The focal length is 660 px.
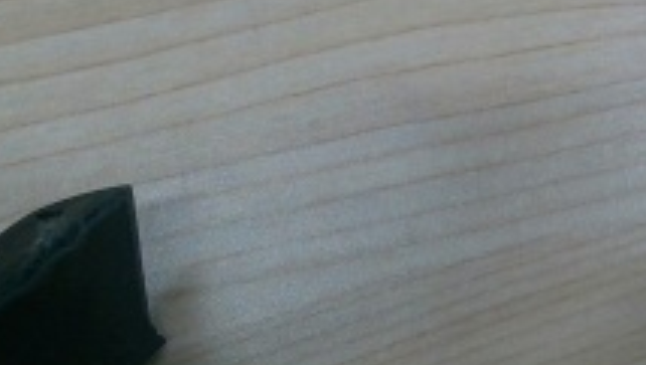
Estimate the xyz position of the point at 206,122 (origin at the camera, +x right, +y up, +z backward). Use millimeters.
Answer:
(-19, 10, -114)

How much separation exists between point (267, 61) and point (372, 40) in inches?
0.75

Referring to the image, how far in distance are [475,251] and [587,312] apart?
0.019m

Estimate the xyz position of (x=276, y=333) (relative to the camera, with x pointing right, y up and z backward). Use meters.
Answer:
(-0.007, -0.022, -0.097)

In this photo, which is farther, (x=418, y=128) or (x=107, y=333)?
(x=418, y=128)

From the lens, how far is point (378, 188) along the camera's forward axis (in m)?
0.106

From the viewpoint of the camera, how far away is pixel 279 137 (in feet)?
0.366

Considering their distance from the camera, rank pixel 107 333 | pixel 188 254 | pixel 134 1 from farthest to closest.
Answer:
pixel 134 1
pixel 188 254
pixel 107 333

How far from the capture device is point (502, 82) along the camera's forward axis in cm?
11.1

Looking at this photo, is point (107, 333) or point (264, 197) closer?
point (107, 333)

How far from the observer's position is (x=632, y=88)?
0.354ft

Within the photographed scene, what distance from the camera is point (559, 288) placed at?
0.095 meters

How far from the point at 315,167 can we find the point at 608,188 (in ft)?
0.156

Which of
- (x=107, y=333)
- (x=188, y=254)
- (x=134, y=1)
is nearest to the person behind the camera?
(x=107, y=333)

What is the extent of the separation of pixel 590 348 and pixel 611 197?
0.081 ft

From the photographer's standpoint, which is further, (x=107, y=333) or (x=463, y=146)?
(x=463, y=146)

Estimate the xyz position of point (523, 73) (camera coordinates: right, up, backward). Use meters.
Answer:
(0.035, 0.019, -0.112)

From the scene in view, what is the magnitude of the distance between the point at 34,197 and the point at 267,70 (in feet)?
0.141

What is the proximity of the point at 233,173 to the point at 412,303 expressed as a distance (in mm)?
36

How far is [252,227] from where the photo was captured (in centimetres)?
10.5

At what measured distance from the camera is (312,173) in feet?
0.354

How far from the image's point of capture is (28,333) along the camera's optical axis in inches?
2.70

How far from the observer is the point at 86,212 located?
0.265 feet
